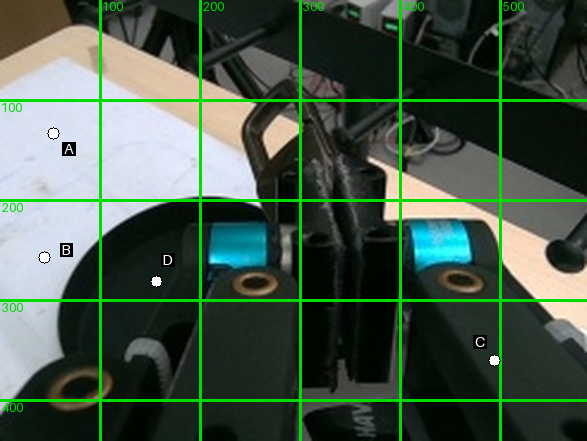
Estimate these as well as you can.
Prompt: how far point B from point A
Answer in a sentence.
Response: The 3D distance between point B and point A comes to 0.151 m.

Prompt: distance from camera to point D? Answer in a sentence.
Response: Along the camera's viewing axis, point D is 0.347 m out.

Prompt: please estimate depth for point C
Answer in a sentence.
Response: The distance from the camera to point C is 0.060 m.

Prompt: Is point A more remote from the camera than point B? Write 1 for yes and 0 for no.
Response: 1

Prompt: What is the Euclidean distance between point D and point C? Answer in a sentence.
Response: A straight line from point D to point C would be 0.309 m long.

